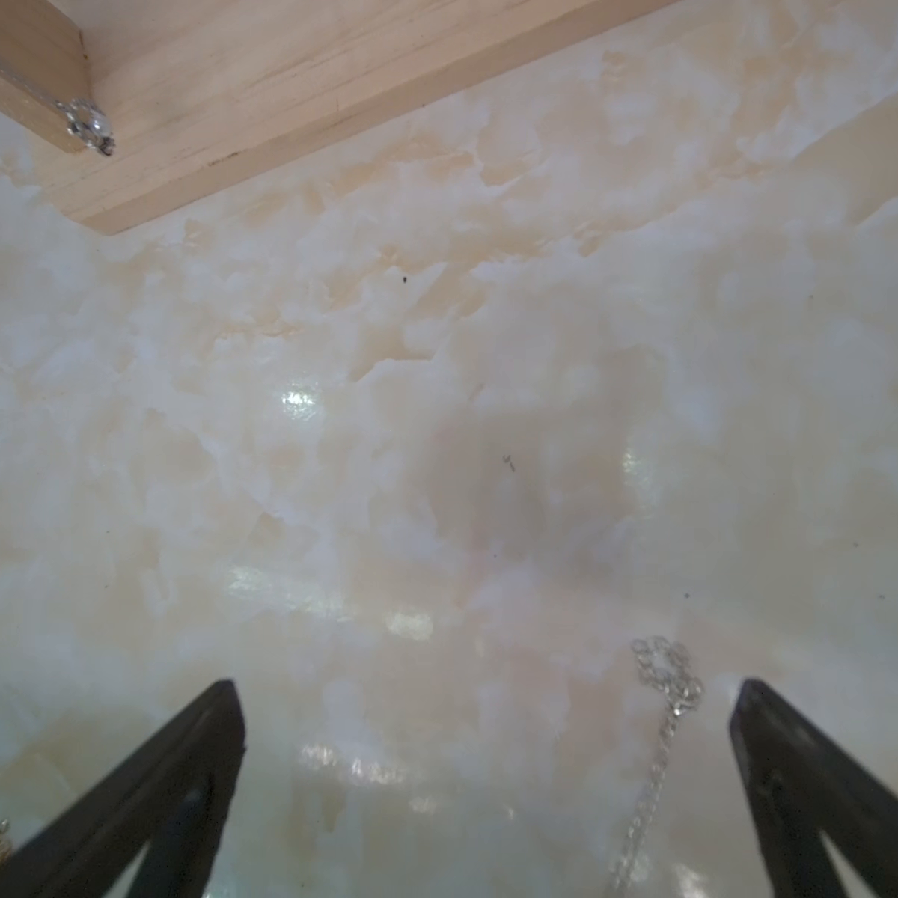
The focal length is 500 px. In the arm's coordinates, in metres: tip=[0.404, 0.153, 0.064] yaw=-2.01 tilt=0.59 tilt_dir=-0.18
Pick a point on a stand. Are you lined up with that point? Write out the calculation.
Stand: pixel (265, 85)
Going straight down, the gripper lands at: (518, 638)
Gap right in the picture ≈ -0.080 m
Gap up in the picture ≈ 0.158 m
Picture right, in the arm's axes = (cos(yaw), sin(yaw)) = (cos(-2.01), sin(-2.01)) = (-0.425, -0.905)
Picture up, in the arm's axes = (-sin(yaw), cos(yaw)) = (0.905, -0.425)
Move = gap right · picture right + gap up · picture up = -0.080 · (-0.425, -0.905) + 0.158 · (0.905, -0.425) = (0.177, 0.005) m
New position = tip + move = (0.404, 0.153) + (0.177, 0.005) = (0.581, 0.158) m
Distance to move = √(0.177² + 0.005²) = 0.177 m
Lined up (within 0.02 m)? 0.177 ≥ 0.02, so no
